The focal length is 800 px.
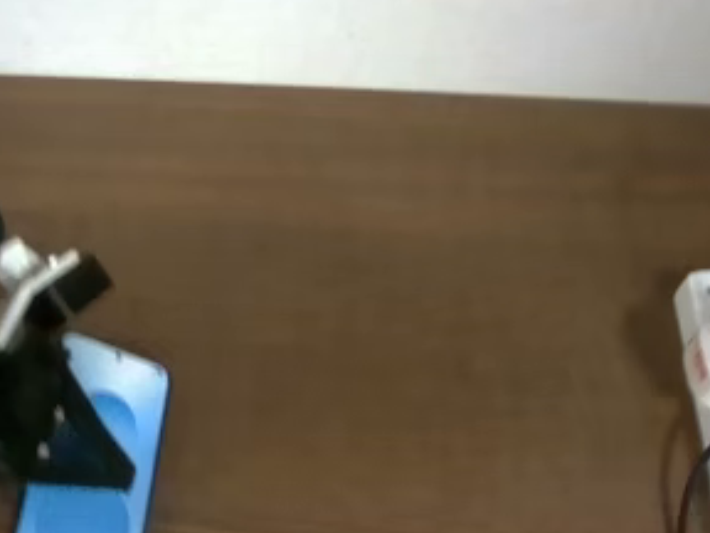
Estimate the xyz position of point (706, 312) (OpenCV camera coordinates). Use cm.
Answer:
(22.1, 3.0, 54.3)

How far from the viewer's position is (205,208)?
23.44 inches

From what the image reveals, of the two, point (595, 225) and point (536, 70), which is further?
point (536, 70)

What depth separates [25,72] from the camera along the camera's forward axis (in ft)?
2.19

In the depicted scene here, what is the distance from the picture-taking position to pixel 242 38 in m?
0.65

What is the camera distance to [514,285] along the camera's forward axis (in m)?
0.58

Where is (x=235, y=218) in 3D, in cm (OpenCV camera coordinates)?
(-9.0, -3.5, 59.1)

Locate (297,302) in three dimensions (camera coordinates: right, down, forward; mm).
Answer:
(-41, 25, 550)

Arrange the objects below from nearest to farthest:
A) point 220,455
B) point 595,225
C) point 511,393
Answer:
point 220,455, point 511,393, point 595,225

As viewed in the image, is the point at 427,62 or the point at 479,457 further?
the point at 427,62

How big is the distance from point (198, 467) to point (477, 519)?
16.6 cm

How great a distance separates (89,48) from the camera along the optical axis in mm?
647

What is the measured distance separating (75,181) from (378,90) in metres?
0.26

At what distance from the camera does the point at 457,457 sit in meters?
0.49

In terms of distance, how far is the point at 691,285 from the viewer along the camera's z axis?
1.822ft

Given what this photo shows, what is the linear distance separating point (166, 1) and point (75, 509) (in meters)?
0.39

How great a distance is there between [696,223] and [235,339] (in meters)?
0.35

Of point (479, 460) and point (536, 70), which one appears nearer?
point (479, 460)

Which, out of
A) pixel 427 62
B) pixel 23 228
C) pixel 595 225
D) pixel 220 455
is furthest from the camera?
pixel 427 62

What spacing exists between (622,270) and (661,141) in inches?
5.55

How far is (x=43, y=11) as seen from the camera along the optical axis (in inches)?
24.37

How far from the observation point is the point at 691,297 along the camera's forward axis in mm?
551

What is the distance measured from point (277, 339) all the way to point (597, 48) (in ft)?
1.13
